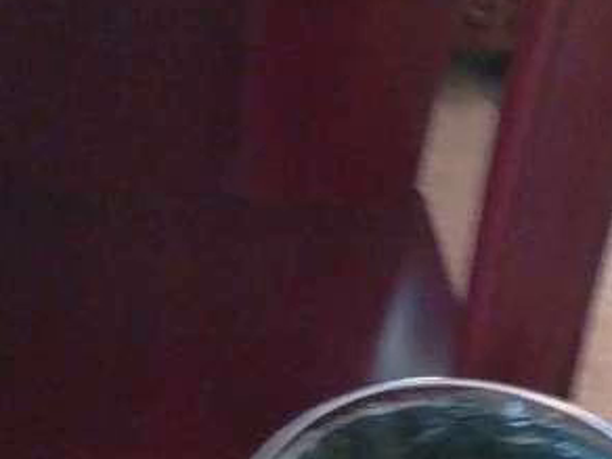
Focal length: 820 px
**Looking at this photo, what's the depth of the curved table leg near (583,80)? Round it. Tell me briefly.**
Roughly 0.38 meters.

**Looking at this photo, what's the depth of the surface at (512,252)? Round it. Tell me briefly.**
Roughly 0.43 meters.

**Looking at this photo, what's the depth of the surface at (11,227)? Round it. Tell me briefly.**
Roughly 0.76 meters.

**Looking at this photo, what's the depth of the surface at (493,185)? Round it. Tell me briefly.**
Roughly 0.42 meters.

